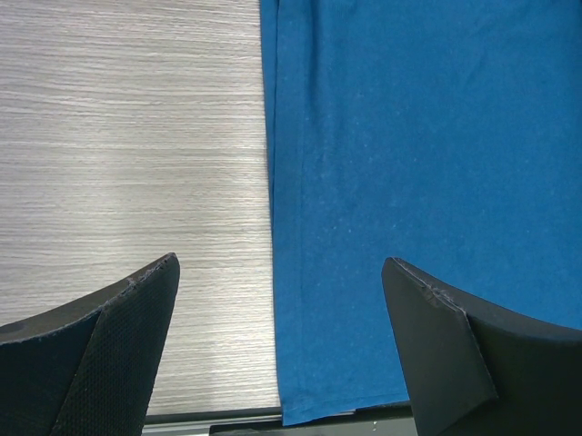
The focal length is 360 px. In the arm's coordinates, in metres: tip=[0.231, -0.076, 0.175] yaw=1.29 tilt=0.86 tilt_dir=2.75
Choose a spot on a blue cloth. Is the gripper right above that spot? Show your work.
Blue cloth: at (425, 117)
Where the gripper would land: (262, 237)
Offset right in the image ≈ 0.148 m
Offset up in the image ≈ 0.107 m
Image right, in the arm's axes = (cos(yaw), sin(yaw)) = (cos(1.29), sin(1.29)) = (0.277, 0.961)
Image up, in the arm's axes = (-sin(yaw), cos(yaw)) = (-0.961, 0.277)
Move = offset right * image right + offset up * image up = 0.148 * (0.277, 0.961) + 0.107 * (-0.961, 0.277) = (-0.062, 0.172) m
New position = tip + move = (0.231, -0.076) + (-0.062, 0.172) = (0.169, 0.096) m
Length of the move = sqrt((-0.062)^2 + 0.172^2) = 0.183 m
Lined up (within 0.02 m)? 0.183 >= 0.02, so no
